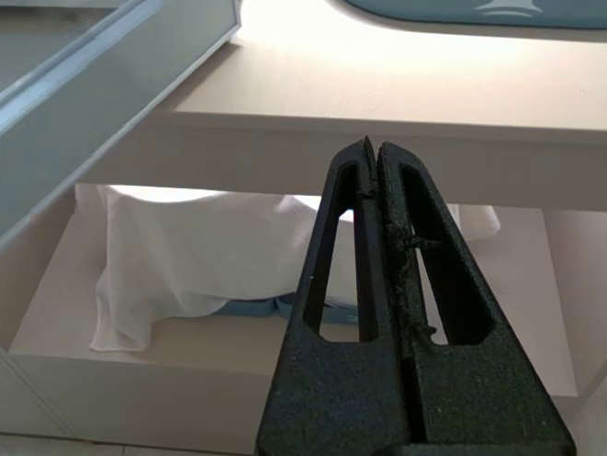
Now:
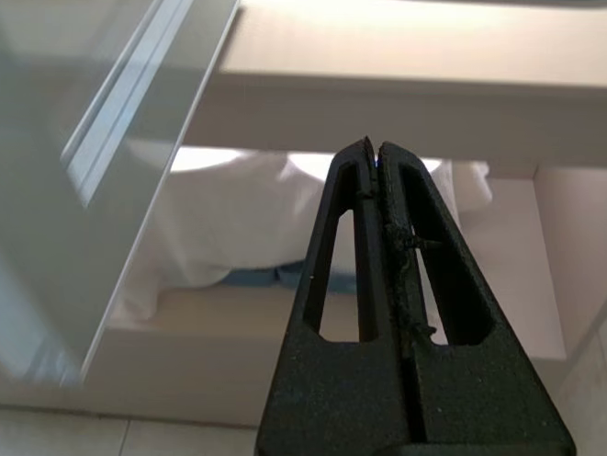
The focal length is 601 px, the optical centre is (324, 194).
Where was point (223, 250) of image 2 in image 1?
[219, 281]
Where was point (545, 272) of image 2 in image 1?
[554, 302]
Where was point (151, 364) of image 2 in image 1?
[146, 395]
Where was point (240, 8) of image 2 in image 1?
[230, 42]
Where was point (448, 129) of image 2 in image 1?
[458, 174]
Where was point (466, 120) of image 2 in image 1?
[477, 165]
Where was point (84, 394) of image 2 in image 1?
[76, 423]
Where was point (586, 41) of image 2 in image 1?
[606, 80]
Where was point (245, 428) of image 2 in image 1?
out of view
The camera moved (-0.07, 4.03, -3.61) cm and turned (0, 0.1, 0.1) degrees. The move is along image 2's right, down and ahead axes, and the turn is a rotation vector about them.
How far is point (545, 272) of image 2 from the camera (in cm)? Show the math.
Match in image 1: (554, 302)
Lens distortion: small
Corrected for the turn = (554, 302) rotated by (0, -0.1, -0.1) degrees = (553, 302)
Disparity in y = 302 - 272 = 30 px
Pixels from centre = 302 - 194 = 108 px
Depth = (focal length * move down - pixels from centre * move ahead) / disparity = (601 * 4.03 - 108 * (-3.61)) / 30 = (2422.03 - (-389.88)) / 30 = 2811.91 / 30 = 93.7 cm
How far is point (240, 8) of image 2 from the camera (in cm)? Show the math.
Match in image 1: (230, 42)
Lens distortion: small
Corrected for the turn = (230, 42) rotated by (0, -0.1, -0.1) degrees = (229, 42)
Disparity in y = 42 - 8 = 34 px
Pixels from centre = 42 - 194 = -152 px
Depth = (focal length * move down - pixels from centre * move ahead) / disparity = (601 * 4.03 - (-152) * (-3.61)) / 34 = (2422.03 - 548.72) / 34 = 1873.31 / 34 = 55.1 cm
